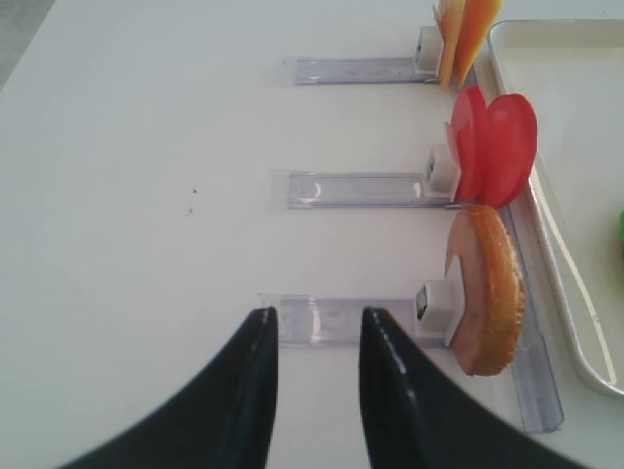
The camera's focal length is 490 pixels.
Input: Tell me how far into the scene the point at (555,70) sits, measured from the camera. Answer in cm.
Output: approx. 45.7cm
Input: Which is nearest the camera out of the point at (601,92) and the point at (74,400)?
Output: the point at (74,400)
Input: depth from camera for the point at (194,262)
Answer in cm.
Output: approx. 36.7cm
